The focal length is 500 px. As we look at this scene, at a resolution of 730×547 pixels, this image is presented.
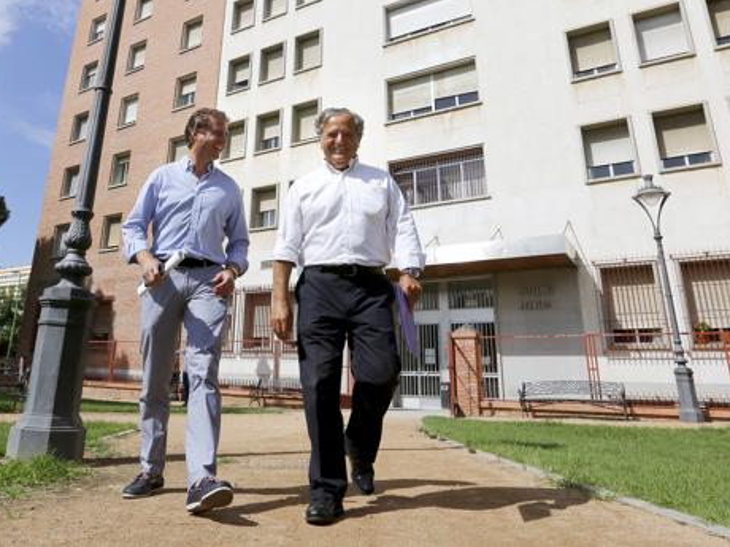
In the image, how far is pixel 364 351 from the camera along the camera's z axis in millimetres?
2545

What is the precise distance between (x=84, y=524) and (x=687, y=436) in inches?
284

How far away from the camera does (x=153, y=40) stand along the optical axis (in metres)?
23.0

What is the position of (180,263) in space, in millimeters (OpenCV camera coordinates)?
(-1041, -54, 2812)

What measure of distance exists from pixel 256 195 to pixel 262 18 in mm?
7855

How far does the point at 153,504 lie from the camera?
242cm

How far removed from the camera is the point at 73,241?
3.96 m

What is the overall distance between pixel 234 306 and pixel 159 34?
14248 millimetres

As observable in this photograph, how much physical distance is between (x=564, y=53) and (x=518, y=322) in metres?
7.96

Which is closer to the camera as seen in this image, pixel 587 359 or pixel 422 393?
pixel 587 359

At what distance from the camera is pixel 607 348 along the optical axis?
11.7 meters

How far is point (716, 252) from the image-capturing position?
1124 centimetres

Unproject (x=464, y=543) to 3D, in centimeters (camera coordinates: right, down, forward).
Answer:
(40, 109, 200)

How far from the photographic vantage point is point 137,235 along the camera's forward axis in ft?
9.70

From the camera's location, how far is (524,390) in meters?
11.1

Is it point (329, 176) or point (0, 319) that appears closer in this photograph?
point (329, 176)

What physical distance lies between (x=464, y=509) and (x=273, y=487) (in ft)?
3.67

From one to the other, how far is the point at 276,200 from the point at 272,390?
703 centimetres

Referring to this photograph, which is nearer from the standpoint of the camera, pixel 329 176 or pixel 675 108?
pixel 329 176

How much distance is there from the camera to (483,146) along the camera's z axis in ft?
48.2

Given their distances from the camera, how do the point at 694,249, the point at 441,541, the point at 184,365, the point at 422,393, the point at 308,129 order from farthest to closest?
the point at 308,129 → the point at 422,393 → the point at 694,249 → the point at 184,365 → the point at 441,541

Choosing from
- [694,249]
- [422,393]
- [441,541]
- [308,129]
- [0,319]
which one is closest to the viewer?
[441,541]

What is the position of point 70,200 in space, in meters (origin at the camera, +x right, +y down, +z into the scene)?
(-13.69, -3.40, 23.28)
